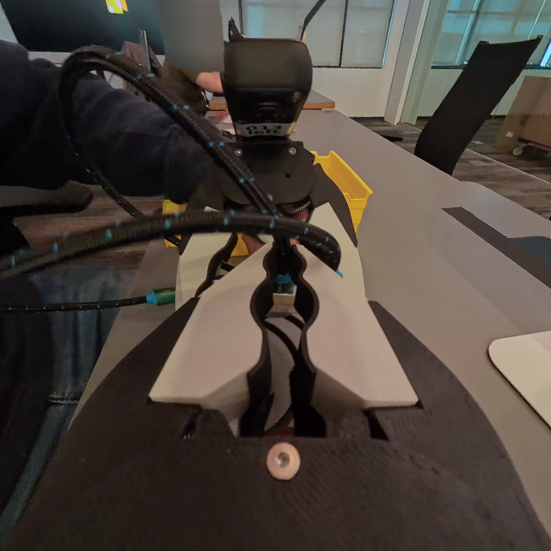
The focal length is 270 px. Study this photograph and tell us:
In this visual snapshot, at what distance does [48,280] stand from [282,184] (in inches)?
14.74

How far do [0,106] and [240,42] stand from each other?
0.977 ft

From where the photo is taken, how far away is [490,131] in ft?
13.448

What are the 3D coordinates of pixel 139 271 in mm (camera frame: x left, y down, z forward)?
(198, -6, 405)

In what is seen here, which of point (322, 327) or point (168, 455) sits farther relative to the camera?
point (322, 327)

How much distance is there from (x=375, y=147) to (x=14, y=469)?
112.2 centimetres

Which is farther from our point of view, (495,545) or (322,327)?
(322,327)

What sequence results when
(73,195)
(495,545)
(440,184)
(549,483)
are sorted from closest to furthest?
1. (495,545)
2. (549,483)
3. (73,195)
4. (440,184)

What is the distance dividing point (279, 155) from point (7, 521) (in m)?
0.348

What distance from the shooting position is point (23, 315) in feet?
1.049

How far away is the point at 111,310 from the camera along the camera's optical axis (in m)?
0.378

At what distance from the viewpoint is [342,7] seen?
394.3cm

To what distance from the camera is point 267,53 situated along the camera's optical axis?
0.408 ft

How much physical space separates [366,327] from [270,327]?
24.2cm

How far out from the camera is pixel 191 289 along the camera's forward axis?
0.614 feet

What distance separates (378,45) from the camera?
4256mm

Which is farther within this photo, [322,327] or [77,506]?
[322,327]

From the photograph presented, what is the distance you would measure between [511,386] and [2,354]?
49.6 centimetres

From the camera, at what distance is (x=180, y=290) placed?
0.188m

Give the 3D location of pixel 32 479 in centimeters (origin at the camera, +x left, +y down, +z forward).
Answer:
(20.3, 17.1, 23.7)

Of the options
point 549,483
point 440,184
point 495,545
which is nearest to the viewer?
point 495,545

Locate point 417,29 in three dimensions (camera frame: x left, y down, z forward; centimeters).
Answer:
(-204.7, -354.0, 385.2)

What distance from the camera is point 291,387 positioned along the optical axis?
0.263 meters
